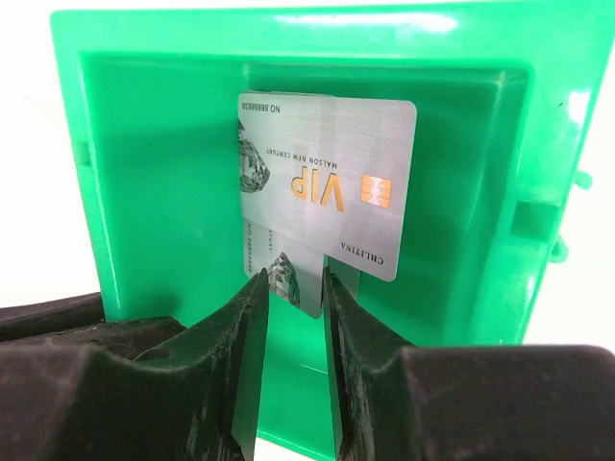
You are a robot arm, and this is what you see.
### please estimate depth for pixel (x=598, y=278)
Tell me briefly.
Estimated at 13.4 centimetres.

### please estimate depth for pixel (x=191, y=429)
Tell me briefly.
Estimated at 5.8 centimetres.

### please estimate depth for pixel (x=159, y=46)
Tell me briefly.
Estimated at 9.9 centimetres.

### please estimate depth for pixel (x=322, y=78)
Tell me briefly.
Estimated at 14.7 centimetres.

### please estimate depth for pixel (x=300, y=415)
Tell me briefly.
Estimated at 19.2 centimetres.

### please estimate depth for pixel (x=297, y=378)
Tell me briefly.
Estimated at 20.3 centimetres.

